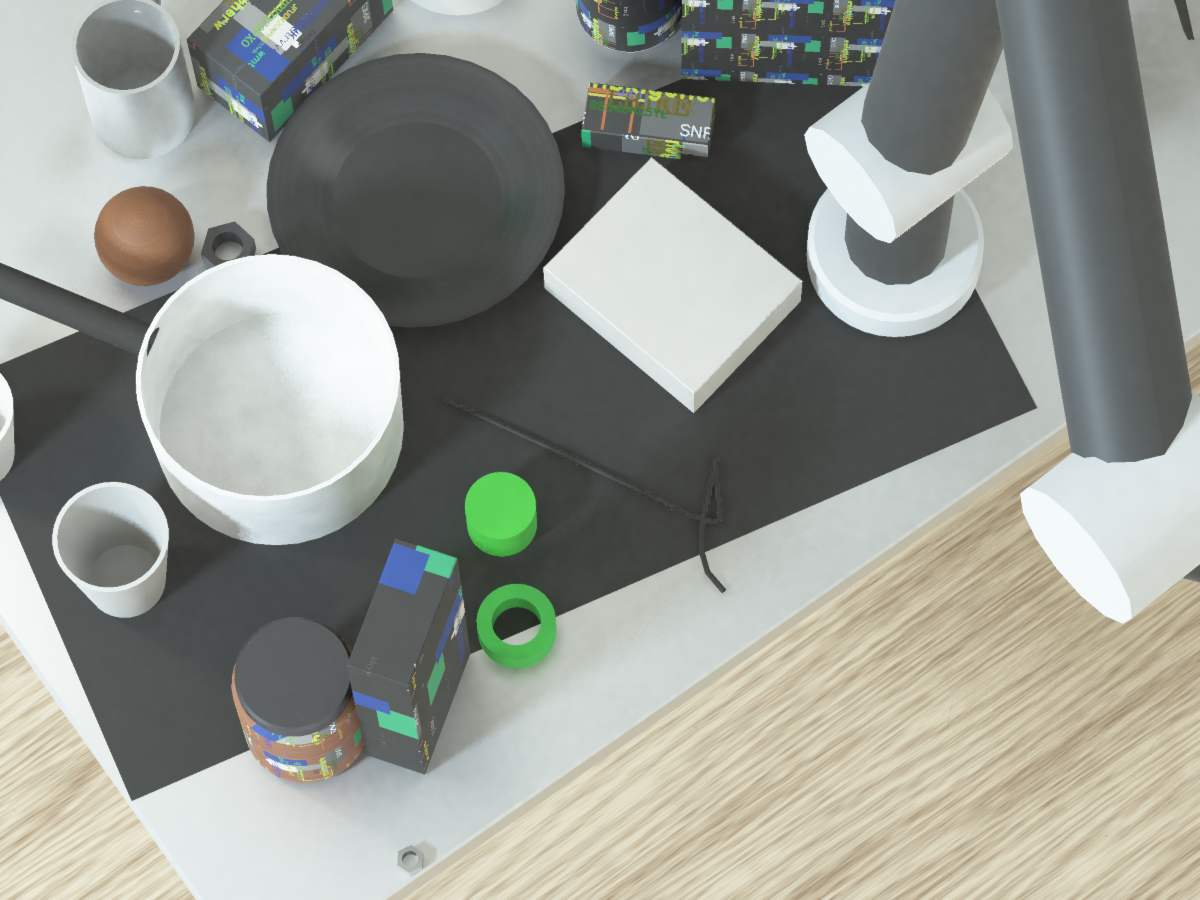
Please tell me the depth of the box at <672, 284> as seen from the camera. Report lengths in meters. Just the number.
2.92
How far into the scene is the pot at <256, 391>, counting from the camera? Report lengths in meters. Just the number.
2.93
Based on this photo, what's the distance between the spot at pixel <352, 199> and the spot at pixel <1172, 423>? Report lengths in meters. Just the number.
0.84
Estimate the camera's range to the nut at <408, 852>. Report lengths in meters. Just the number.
2.82
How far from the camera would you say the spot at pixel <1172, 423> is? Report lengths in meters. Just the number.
2.31
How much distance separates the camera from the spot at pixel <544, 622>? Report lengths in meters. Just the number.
2.86
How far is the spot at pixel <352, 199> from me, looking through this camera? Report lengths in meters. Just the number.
2.98
